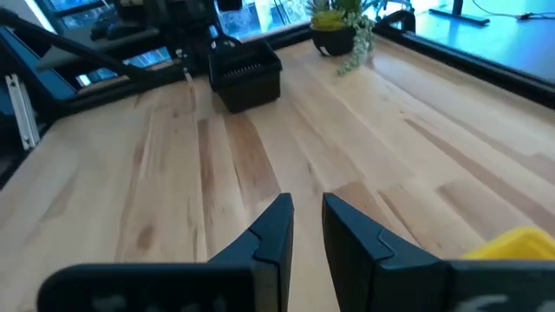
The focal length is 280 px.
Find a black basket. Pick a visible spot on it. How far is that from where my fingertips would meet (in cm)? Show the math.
Where the fingertips would meet: at (309, 205), depth ~ 10.9 cm
Black basket: at (255, 74), depth ~ 42.5 cm
Ahead = object depth - fingertip depth = 42.5 - 10.9 = 31.6 cm
Right of the fingertips ~ -5.1 cm
Down from the fingertips ~ -14.3 cm
Distance = sqrt(ahead**2 + right**2 + down**2) = sqrt(31.6**2 + (-5.1)**2 + (-14.3)**2) = 35.1 cm
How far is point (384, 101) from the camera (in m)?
0.39
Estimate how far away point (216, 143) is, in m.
0.40
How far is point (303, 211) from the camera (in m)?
0.28
